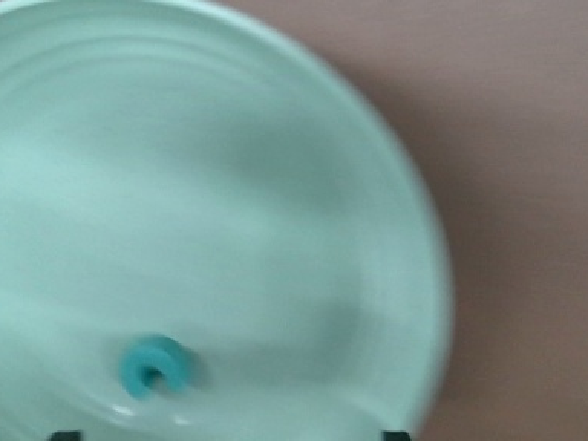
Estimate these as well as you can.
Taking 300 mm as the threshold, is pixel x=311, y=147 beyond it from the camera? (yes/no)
no

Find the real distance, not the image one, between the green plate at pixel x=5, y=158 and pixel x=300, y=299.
110 mm

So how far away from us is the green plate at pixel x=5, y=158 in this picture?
193 mm

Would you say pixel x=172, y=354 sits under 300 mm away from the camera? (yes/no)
yes

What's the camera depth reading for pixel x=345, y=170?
185 mm

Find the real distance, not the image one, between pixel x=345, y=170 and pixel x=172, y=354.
90 mm

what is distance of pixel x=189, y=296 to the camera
207 mm

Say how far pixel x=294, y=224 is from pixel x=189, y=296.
46 mm

